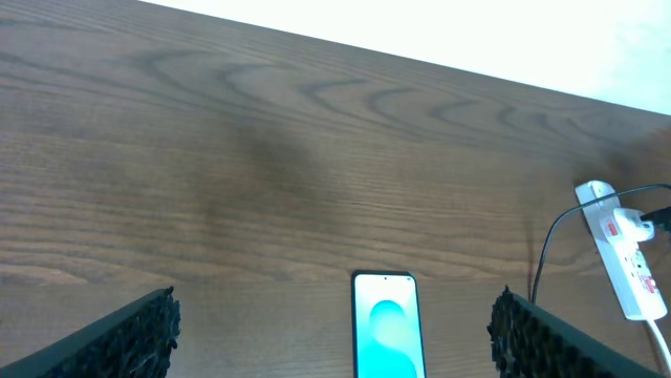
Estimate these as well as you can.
Looking down the gripper's axis, the fingertips are behind the phone @ (385, 305) by 20 cm.
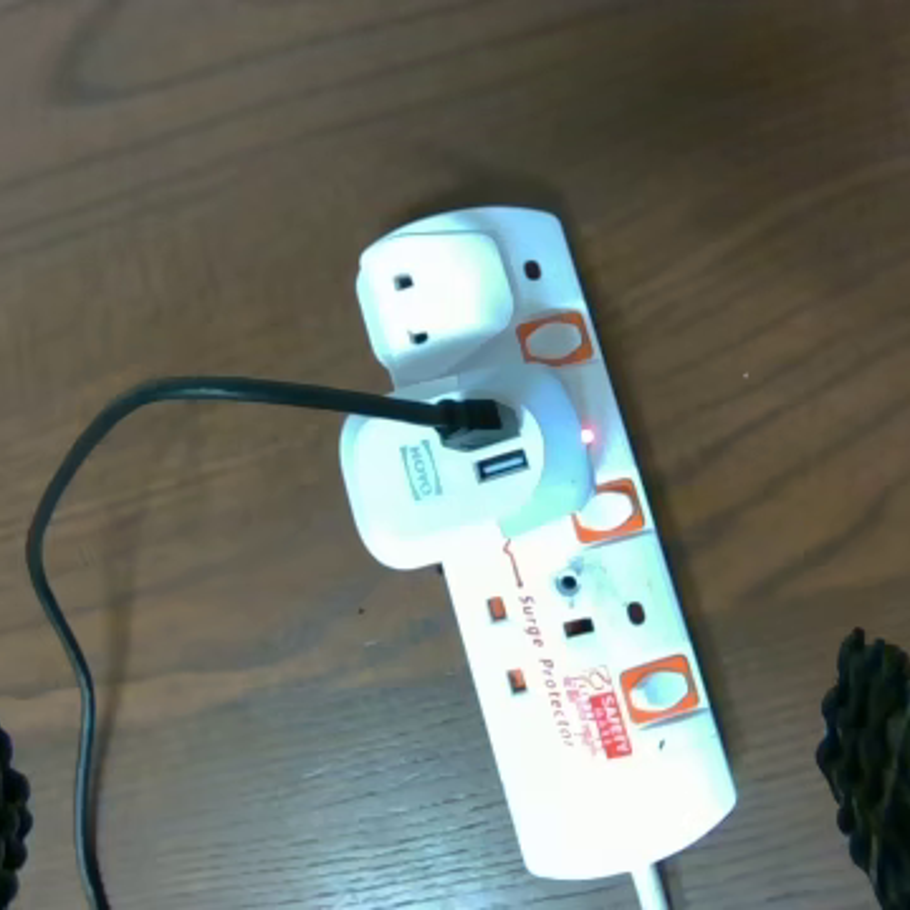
Looking down the gripper's axis, the fingertips are behind the plug @ (441, 494) by 13 cm.
